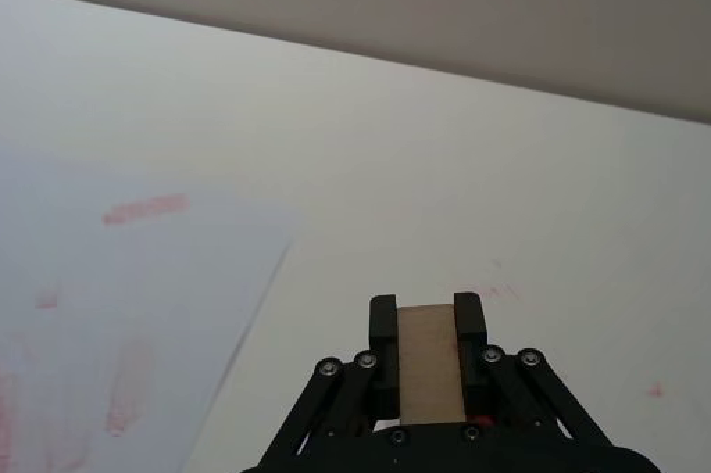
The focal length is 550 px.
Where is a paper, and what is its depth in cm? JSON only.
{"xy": [81, 311], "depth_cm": 24.3}
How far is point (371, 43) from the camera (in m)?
0.431
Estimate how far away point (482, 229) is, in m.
0.302
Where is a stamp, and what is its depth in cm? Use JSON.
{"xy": [427, 362], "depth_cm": 15.0}
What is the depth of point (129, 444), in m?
0.208
